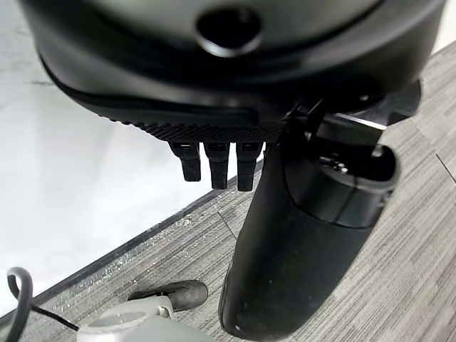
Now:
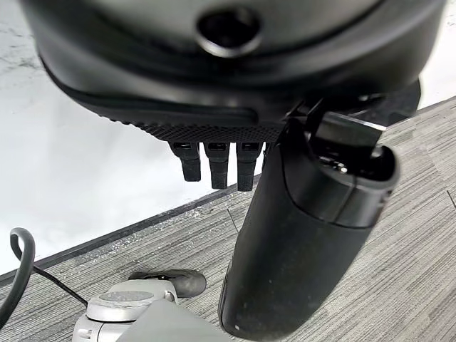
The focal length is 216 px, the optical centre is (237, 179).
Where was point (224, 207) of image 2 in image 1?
[214, 210]
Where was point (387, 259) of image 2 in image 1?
[386, 234]
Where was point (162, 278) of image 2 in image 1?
[161, 294]
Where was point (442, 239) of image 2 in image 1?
[439, 204]
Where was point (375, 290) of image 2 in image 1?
[378, 266]
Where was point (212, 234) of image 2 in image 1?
[206, 239]
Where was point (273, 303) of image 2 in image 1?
on the gripper
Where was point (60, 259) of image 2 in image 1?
[53, 293]
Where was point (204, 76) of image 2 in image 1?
on the gripper
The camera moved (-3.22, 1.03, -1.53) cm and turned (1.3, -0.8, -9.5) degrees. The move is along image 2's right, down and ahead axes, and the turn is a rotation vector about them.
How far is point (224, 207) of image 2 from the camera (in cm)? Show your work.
Match in image 1: (214, 210)
Lens distortion: small
With the camera's turn undone = (214, 210) rotated by (-1.3, 0.8, 9.5) degrees = (212, 211)
Shift in x = 212 - 224 = -12 px
Pixels from centre = 212 - 237 = -25 px
Depth = (focal length × move right - pixels from centre × move ahead) / shift = (216 × (-3.22) - (-25) × (-1.53)) / (-12) = (-695.52 - 38.25) / (-12) = -733.77 / (-12) = 61.1 cm
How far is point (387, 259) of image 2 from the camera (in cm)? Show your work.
Match in image 1: (386, 234)
Lens distortion: small
With the camera's turn undone = (386, 234) rotated by (-1.3, 0.8, 9.5) degrees = (380, 264)
Shift in x = 380 - 387 = -7 px, too small to triangulate
Estimated depth ≈ 71.7 cm
